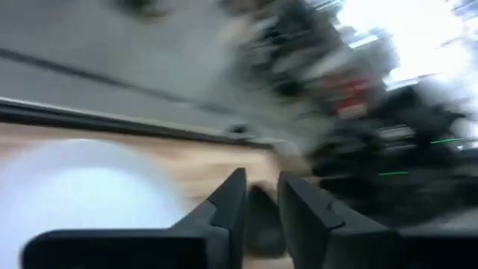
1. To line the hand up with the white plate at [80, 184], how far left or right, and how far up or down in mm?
left: 232, down: 118
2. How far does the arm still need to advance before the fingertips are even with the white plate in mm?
190
